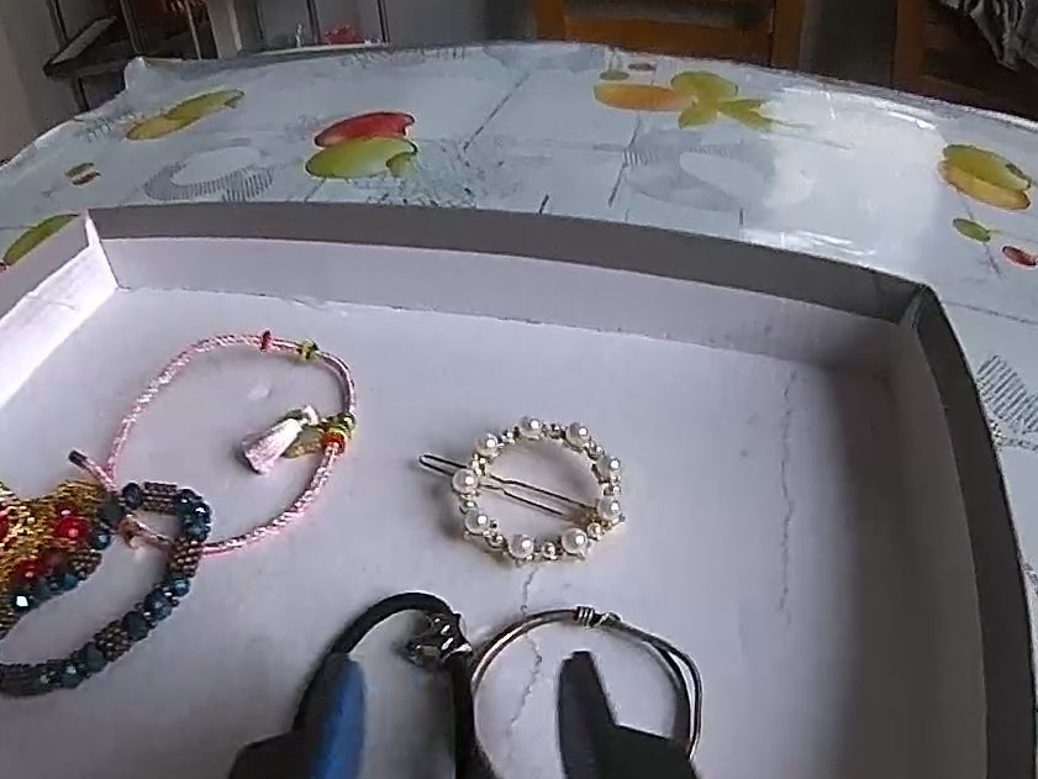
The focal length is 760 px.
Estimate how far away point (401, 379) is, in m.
0.216
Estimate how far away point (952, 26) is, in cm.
68.7
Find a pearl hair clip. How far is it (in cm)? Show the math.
Position in the image: (473, 479)
Opposite edges: (462, 521), (621, 462)
Apparent span = √((621 - 462)² + (521 - 462)²) = 170 px
True span ≈ 4.0 cm
Depth = focal length × true span / apparent span = 760 × 4.0 / 170 = 17.9 cm
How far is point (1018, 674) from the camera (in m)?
0.102
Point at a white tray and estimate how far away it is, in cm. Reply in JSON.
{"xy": [788, 412], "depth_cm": 19.1}
